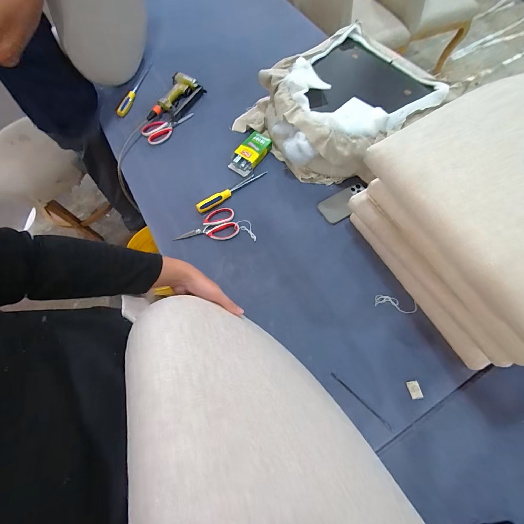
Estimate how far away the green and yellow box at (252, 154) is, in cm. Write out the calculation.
Edge pixels: (264, 135), (234, 172)
Physical size across the view: about 15.4 cm
Size in the image = sqrt((264 - 234)^2 + (172 - 135)^2) = 48 px
Focal length: about 270 px
Distance from the camera = focal length * physical size / size in the image = 270 * 15.4 / 48 = 86.6 cm
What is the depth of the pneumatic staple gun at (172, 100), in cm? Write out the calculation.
Edge pixels: (192, 77), (149, 122)
Physical size across the view: about 22.4 cm
Size in the image = sqrt((192 - 149)^2 + (122 - 77)^2) = 62 px
Distance from the camera = focal length * physical size / size in the image = 270 * 22.4 / 62 = 97.5 cm
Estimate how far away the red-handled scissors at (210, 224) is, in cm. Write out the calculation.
Edge pixels: (174, 238), (235, 222)
Physical size across the view: about 18.3 cm
Size in the image = sqrt((235 - 174)^2 + (238 - 222)^2) = 63 px
Distance from the camera = focal length * physical size / size in the image = 270 * 18.3 / 63 = 78.4 cm
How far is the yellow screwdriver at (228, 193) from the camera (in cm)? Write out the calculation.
Edge pixels: (197, 210), (267, 171)
Physical size across the view: about 24.4 cm
Size in the image = sqrt((267 - 197)^2 + (210 - 171)^2) = 80 px
Distance from the camera = focal length * physical size / size in the image = 270 * 24.4 / 80 = 82.3 cm
